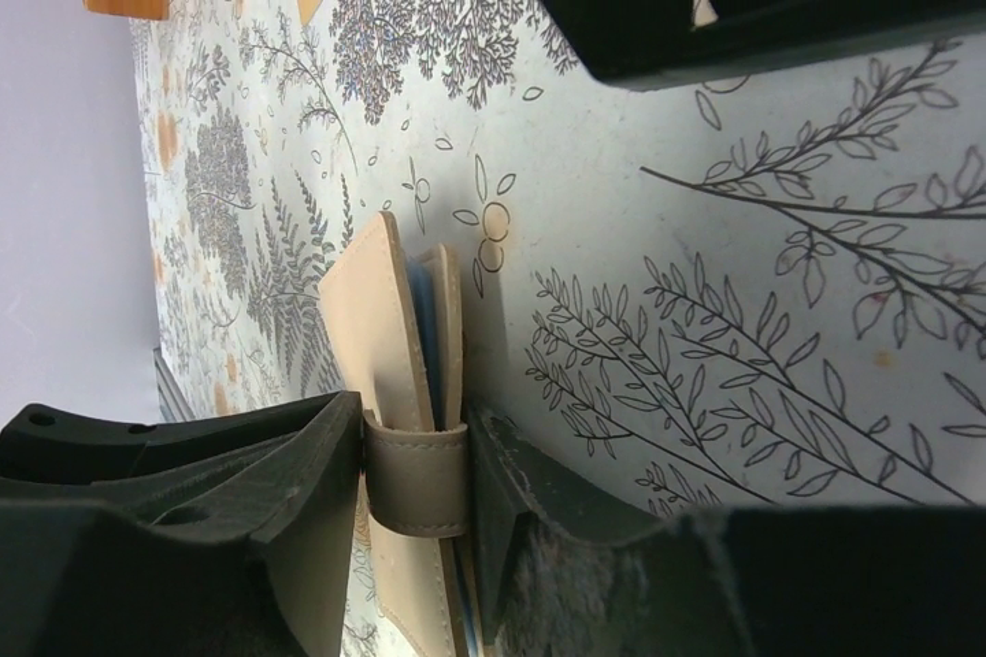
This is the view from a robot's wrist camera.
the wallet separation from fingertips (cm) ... 2.8
